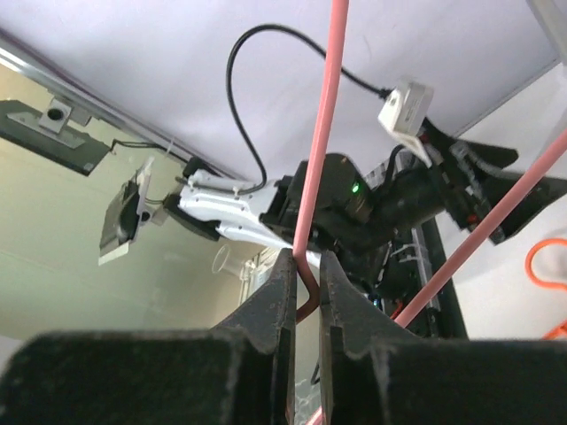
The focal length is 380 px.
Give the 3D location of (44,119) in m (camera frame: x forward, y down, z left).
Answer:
(0.741, -0.172, 0.440)

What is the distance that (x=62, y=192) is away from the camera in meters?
1.286

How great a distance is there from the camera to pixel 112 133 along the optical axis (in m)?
0.838

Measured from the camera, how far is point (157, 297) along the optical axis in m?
1.656

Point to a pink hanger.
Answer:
(327,133)

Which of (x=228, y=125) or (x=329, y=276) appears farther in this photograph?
(x=228, y=125)

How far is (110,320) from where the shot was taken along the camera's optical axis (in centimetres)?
176.1

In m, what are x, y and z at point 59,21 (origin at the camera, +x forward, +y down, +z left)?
(0.667, -0.320, 0.373)

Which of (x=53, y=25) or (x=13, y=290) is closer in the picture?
(x=53, y=25)

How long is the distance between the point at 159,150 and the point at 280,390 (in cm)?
80.9

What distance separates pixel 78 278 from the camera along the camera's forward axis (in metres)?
1.564

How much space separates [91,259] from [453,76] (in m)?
1.385

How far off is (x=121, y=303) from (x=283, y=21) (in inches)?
56.34

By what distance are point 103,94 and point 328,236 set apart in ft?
1.922

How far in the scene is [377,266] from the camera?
0.520 metres

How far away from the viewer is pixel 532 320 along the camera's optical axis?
0.413m

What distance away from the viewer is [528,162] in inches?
19.52

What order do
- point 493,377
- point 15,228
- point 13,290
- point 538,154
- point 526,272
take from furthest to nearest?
point 13,290 → point 15,228 → point 538,154 → point 526,272 → point 493,377
